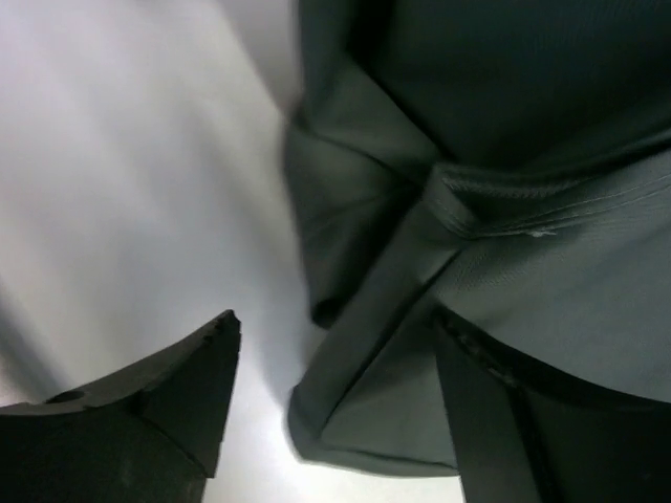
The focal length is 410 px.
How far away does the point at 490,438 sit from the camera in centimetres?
9.4

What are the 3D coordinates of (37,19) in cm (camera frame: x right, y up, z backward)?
(-14.7, 11.4, -19.8)

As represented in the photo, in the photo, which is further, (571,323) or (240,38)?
(240,38)

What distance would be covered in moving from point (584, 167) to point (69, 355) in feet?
0.807

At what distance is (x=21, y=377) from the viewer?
211mm

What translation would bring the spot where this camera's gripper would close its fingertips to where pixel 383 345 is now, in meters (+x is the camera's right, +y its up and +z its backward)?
(0.018, -0.010, -0.004)

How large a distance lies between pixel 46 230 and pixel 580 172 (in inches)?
9.30

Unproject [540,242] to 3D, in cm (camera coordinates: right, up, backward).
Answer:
(6.2, 0.4, -12.7)

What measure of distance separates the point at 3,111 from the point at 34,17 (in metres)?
0.048

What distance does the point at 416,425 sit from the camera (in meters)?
0.174

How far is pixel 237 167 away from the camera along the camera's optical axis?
215mm

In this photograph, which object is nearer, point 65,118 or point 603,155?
point 603,155

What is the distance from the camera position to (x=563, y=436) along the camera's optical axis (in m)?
0.063

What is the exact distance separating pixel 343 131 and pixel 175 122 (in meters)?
0.089

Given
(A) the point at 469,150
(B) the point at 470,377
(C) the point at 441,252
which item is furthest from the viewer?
(A) the point at 469,150

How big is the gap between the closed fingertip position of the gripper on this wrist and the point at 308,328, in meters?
0.082

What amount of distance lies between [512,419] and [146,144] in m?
0.205

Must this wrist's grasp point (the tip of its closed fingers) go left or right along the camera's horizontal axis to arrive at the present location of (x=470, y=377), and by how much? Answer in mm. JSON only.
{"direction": "right", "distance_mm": 36}

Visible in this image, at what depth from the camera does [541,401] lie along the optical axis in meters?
0.070

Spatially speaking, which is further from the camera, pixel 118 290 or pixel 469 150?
pixel 118 290

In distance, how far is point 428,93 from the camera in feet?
0.569

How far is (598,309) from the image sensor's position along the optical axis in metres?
0.145

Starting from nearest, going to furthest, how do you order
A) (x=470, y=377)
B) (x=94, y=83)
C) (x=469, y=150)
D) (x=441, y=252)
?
(x=470, y=377)
(x=441, y=252)
(x=469, y=150)
(x=94, y=83)

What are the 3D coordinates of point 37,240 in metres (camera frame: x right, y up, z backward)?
(-0.154, 0.007, -0.207)

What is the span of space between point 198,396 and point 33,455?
0.179 ft

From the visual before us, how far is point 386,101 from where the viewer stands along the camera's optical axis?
18.6 cm

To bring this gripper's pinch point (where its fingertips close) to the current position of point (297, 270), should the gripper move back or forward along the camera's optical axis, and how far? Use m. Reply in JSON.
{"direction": "forward", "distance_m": 0.075}
